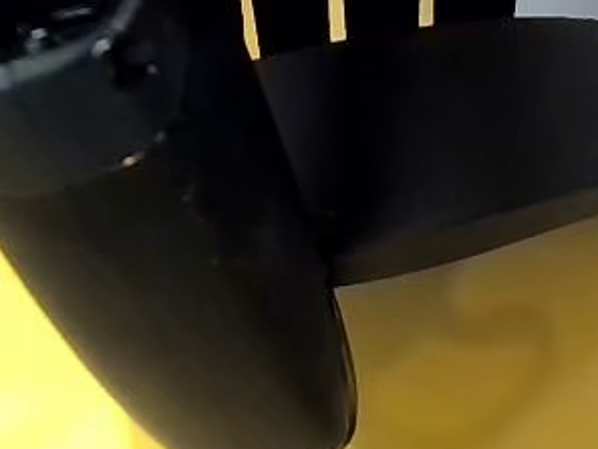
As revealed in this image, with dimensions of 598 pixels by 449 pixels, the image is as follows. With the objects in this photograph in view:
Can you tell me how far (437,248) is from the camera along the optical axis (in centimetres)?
9.4

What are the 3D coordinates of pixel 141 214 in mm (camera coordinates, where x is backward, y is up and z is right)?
(-58, 1, -15)

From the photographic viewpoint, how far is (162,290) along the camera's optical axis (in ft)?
0.213

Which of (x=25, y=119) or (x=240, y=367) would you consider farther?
(x=240, y=367)

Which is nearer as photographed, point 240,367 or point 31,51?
point 31,51

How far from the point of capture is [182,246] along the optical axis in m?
0.062

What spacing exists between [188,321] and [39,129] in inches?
1.06

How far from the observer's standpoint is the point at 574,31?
4.13 inches

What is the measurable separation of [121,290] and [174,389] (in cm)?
1.8

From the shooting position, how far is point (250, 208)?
2.57 inches

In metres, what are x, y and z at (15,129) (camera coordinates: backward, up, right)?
(-0.052, 0.008, -0.024)

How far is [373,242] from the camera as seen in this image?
0.088m

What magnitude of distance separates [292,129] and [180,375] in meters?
0.039

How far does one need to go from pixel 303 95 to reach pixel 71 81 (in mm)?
49

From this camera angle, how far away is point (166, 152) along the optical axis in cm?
5.6

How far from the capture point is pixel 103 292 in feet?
0.212

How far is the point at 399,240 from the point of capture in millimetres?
89

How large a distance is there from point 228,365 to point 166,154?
1.19 inches

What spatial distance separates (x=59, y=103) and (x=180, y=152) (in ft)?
0.037

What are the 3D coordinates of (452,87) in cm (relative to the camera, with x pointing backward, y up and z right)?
(-9.5, 2.2, 2.4)
